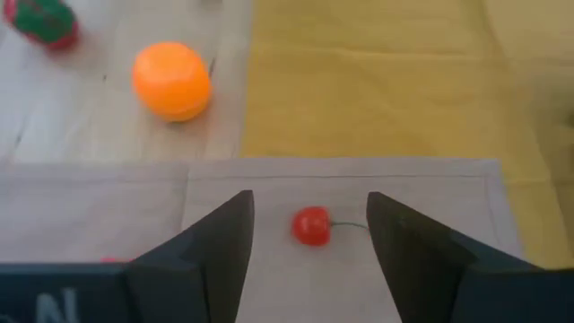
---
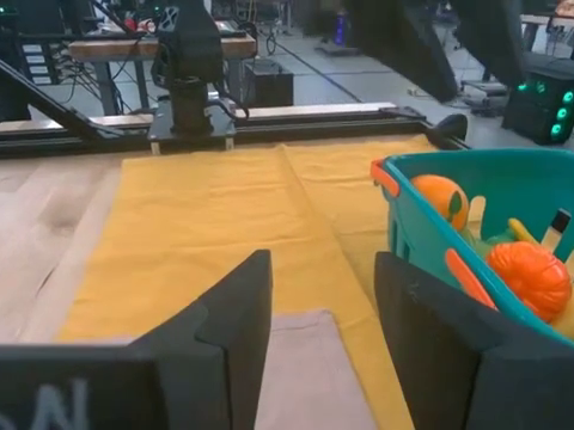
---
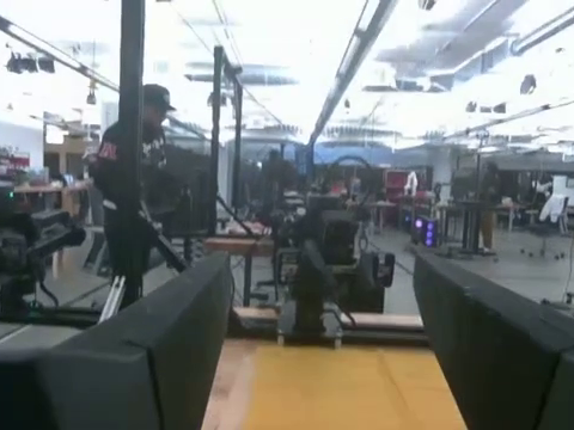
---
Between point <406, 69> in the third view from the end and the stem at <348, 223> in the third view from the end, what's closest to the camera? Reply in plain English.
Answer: Should be the stem at <348, 223> in the third view from the end.
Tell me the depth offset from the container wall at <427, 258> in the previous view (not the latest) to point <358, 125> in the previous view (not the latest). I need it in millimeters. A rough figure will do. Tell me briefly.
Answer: It's 379 mm farther away.
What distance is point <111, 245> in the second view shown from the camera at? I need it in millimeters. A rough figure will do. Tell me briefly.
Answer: Looks like 361 mm.
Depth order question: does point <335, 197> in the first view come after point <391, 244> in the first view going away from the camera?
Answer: yes
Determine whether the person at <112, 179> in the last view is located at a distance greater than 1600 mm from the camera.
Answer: no
